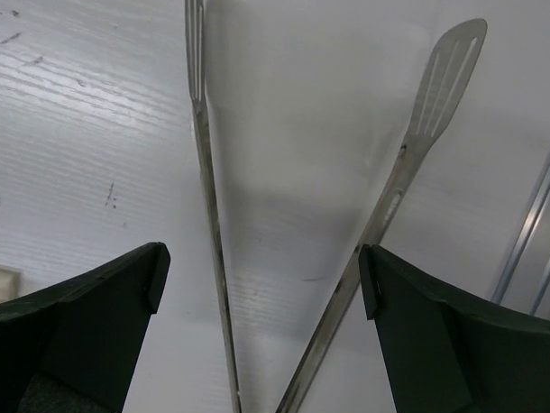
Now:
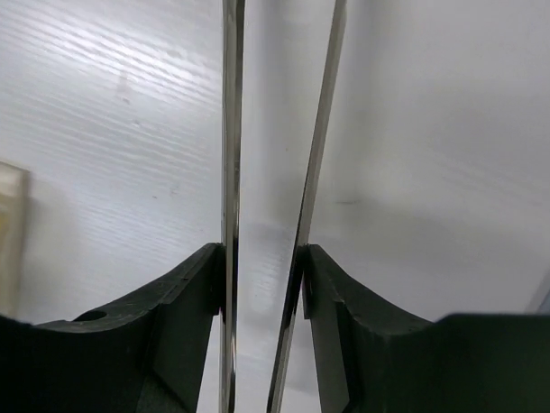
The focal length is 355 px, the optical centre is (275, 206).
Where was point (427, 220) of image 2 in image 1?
hidden
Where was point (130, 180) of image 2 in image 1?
hidden
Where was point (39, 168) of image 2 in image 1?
[29, 269]
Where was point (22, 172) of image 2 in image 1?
[14, 275]
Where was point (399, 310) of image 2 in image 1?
on the gripper
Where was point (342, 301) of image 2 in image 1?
on the gripper
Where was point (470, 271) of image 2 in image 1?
hidden
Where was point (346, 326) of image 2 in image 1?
on the gripper
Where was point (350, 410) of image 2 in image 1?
on the gripper
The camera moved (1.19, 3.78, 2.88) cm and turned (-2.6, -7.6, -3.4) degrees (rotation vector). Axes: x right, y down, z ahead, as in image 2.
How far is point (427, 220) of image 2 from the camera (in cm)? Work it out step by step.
Match in image 1: hidden, so can't triangulate
Depth by eye ≈ 17.8 cm
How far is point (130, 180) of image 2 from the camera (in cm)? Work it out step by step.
Match in image 1: hidden, so can't triangulate
Depth by eye ≈ 18.0 cm
